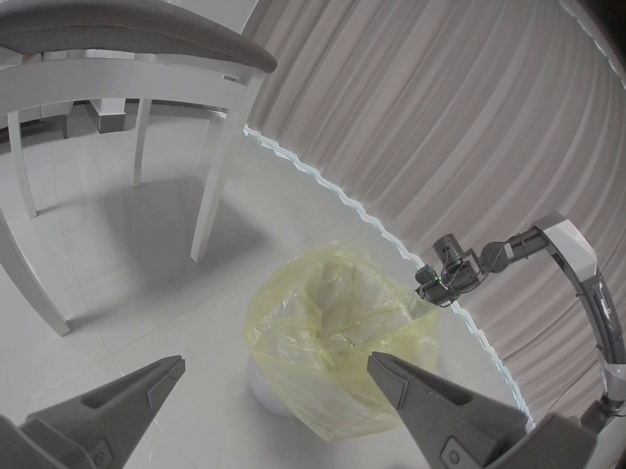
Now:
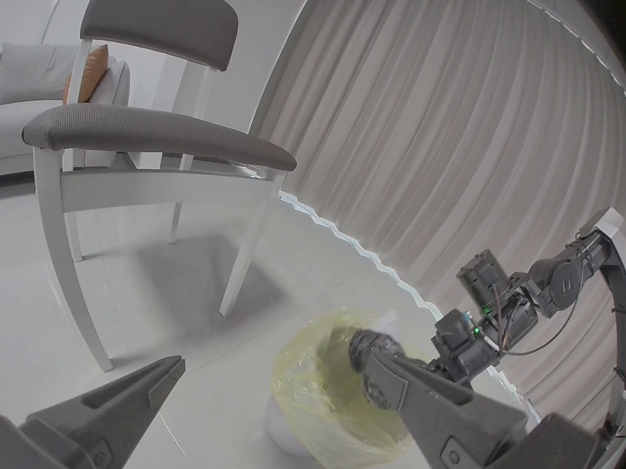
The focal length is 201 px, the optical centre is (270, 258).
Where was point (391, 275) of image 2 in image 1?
[376, 225]
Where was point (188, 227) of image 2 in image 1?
[154, 170]
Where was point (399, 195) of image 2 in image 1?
[387, 142]
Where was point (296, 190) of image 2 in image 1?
[277, 135]
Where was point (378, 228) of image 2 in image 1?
[363, 176]
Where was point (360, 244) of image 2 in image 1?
[344, 192]
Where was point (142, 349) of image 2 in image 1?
[101, 305]
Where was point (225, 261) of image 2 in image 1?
[197, 203]
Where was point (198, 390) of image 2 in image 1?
[167, 348]
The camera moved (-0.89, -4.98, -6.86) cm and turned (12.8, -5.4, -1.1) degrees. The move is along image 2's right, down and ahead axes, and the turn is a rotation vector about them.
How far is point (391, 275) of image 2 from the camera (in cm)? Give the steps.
Match in image 1: (376, 225)
Lens distortion: too large to triangulate
Depth: about 129.7 cm
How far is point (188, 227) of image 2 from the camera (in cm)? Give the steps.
Match in image 1: (154, 170)
Lens distortion: too large to triangulate
Depth: about 84.0 cm
